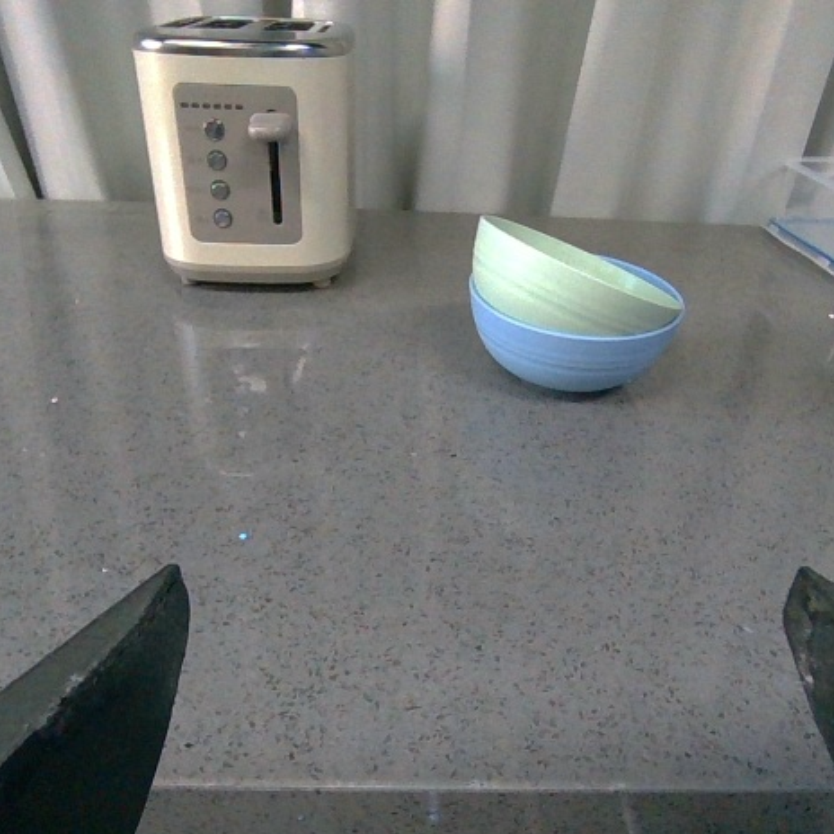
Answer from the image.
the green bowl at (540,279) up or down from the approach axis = down
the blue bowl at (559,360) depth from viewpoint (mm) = 413
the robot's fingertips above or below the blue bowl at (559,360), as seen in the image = below
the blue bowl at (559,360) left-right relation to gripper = right
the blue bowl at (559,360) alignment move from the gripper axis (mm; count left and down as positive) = (-76, 96)
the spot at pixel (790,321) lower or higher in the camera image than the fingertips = higher
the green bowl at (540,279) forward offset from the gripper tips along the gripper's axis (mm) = 311
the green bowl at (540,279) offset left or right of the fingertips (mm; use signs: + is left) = -62
